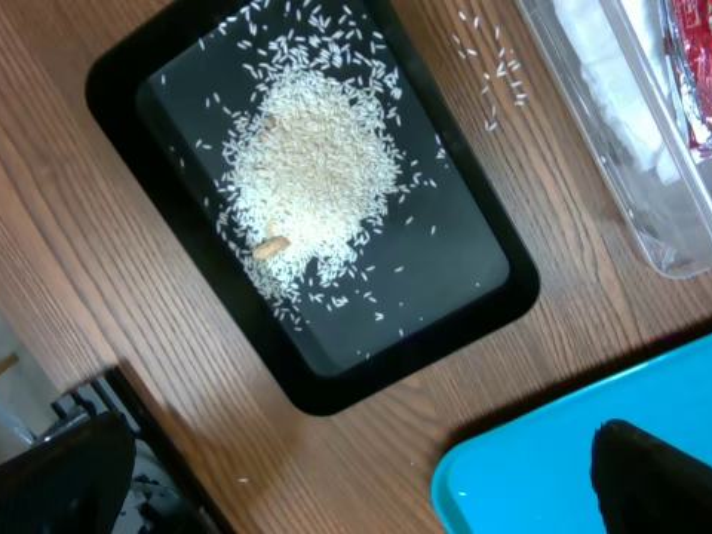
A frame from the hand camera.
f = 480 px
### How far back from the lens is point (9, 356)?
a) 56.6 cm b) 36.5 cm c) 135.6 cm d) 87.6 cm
c

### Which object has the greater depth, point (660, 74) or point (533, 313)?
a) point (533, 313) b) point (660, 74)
a

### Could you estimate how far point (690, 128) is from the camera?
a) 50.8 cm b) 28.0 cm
b

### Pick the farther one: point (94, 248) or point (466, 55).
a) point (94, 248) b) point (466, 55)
a

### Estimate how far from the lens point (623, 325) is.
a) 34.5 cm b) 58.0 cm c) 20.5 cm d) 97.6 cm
a

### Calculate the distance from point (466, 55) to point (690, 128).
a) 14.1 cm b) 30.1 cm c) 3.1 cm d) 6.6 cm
a

